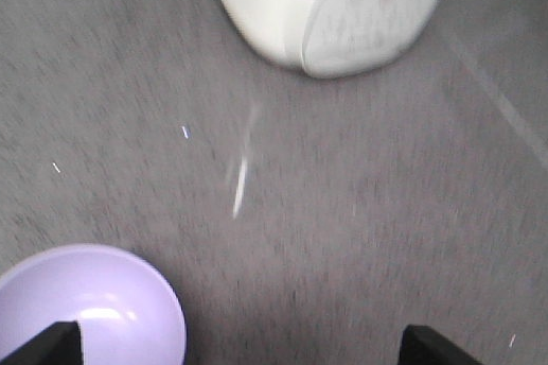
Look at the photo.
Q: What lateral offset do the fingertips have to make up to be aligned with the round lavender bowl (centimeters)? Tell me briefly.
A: That's 8.5 cm left.
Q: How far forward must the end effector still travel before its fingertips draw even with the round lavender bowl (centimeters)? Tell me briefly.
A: 24.6 cm along the approach axis.
